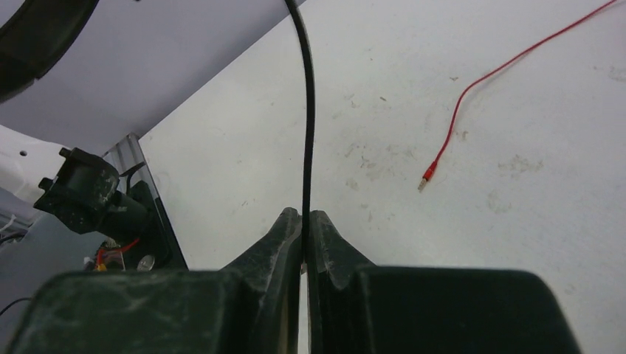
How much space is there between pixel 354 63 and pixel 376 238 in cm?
30.9

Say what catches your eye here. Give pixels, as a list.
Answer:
- black cable (310,110)

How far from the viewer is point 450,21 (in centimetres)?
47.7

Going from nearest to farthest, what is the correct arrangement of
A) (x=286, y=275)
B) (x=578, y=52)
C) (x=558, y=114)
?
(x=286, y=275)
(x=558, y=114)
(x=578, y=52)

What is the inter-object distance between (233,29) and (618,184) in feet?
2.284

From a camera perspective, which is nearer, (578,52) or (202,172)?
(578,52)

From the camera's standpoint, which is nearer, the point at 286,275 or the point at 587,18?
the point at 286,275

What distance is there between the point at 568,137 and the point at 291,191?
302mm

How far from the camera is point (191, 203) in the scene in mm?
488

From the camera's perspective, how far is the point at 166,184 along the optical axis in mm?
545

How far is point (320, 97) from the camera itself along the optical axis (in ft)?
1.652

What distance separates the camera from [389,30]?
1.731 ft

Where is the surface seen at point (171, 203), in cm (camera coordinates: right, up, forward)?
(-22.2, -4.3, 51.1)

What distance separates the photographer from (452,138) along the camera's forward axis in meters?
0.362

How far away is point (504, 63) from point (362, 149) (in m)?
0.203

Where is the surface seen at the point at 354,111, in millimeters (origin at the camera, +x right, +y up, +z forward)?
(62, 91, 453)

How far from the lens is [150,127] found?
0.723 meters

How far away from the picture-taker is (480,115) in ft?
1.194
